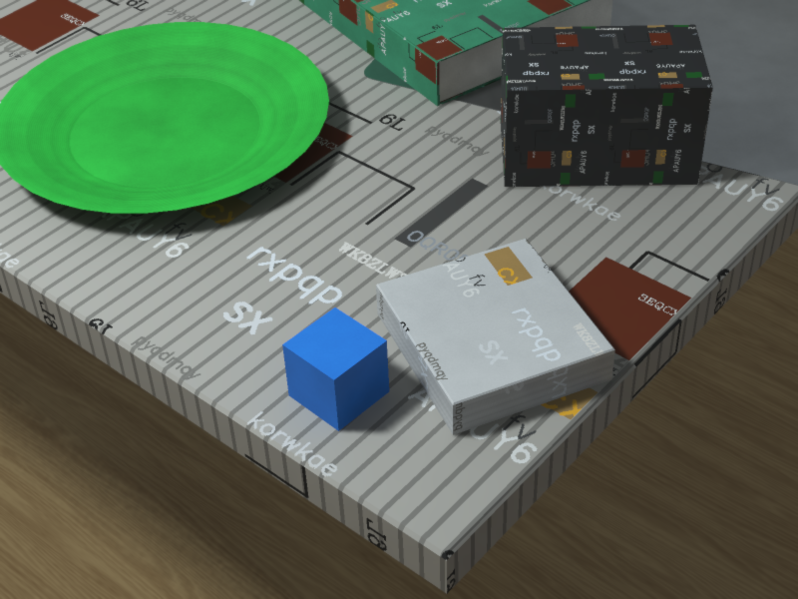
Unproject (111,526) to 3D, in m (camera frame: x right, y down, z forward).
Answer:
(-0.321, 0.253, 1.474)

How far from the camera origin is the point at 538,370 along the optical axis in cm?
65.2

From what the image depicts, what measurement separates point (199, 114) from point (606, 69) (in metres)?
0.268

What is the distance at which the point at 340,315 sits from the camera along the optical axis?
666 mm

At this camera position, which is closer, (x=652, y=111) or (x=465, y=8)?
(x=652, y=111)

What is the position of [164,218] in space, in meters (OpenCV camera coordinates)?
(-0.140, -0.048, 0.787)

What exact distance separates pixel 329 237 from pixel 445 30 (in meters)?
0.187

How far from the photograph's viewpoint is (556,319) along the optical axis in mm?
678

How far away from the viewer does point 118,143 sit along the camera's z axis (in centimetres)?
83.9

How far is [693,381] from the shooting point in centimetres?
161.0

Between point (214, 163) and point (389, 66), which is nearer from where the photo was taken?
point (214, 163)

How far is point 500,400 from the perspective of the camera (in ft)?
2.133

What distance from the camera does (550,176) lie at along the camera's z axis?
0.792m

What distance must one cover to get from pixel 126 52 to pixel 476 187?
273mm

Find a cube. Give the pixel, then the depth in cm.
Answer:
(336,368), 63.8 cm

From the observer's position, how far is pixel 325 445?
0.650 meters

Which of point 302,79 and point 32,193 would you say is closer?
point 32,193

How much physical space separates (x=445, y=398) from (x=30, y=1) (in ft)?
1.723
